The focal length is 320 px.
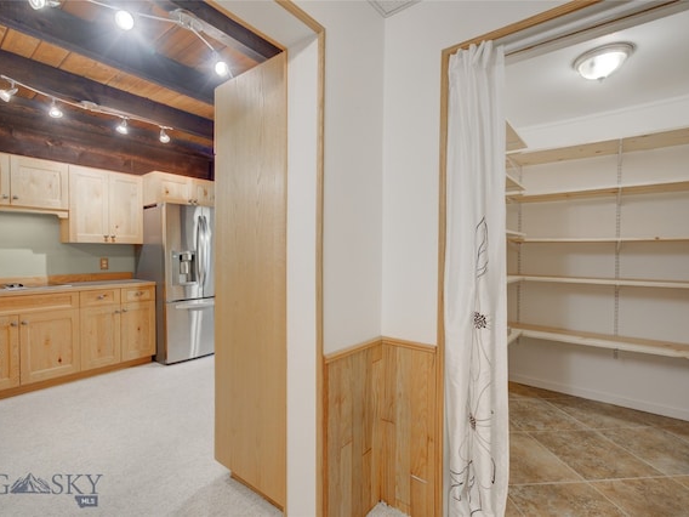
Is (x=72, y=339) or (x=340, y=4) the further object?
(x=72, y=339)

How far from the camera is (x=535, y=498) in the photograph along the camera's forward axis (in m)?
1.82

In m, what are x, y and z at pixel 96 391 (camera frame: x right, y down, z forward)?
(-2.39, 1.28, 3.11)

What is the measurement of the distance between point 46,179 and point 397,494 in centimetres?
422

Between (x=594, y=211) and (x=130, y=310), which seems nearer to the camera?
(x=594, y=211)

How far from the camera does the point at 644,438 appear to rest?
2397 millimetres

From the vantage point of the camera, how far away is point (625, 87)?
2.61 meters

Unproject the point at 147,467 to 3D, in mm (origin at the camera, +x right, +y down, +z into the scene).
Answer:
(-1227, 1302, 2005)

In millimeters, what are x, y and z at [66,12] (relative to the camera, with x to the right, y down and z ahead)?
(-1852, -1634, 2141)

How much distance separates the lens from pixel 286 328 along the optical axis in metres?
1.54

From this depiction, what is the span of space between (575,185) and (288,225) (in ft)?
10.1

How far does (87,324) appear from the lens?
3390mm

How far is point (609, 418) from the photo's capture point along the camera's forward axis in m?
2.69

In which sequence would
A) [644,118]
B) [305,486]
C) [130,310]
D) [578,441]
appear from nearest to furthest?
[305,486] → [578,441] → [644,118] → [130,310]

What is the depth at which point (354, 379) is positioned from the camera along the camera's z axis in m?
1.57

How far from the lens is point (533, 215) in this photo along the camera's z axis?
3.38m

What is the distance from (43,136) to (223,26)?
312cm

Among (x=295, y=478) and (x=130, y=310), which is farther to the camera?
(x=130, y=310)

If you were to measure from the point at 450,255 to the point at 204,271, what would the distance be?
3.39 metres

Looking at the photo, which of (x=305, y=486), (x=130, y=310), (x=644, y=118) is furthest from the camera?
(x=130, y=310)

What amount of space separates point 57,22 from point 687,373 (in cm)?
538

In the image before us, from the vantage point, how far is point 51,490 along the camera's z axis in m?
1.83

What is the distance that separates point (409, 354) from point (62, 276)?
401 centimetres
